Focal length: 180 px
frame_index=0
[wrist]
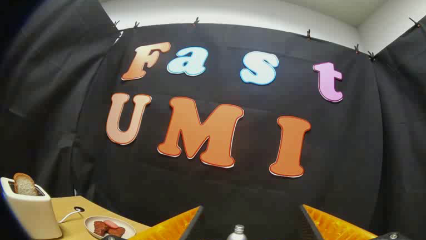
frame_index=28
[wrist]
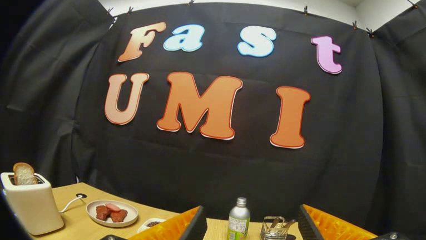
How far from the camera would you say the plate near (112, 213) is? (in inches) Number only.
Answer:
19.3
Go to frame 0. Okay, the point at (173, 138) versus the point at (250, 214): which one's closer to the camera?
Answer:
point at (250, 214)
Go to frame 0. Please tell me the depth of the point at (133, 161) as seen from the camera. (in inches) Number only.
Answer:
34.7
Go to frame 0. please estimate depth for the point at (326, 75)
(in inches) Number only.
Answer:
34.9
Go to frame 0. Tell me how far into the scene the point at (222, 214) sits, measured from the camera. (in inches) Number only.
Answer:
28.2
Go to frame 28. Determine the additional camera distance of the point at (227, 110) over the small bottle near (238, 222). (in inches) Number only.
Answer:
15.7
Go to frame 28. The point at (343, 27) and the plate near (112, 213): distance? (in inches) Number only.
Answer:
65.3
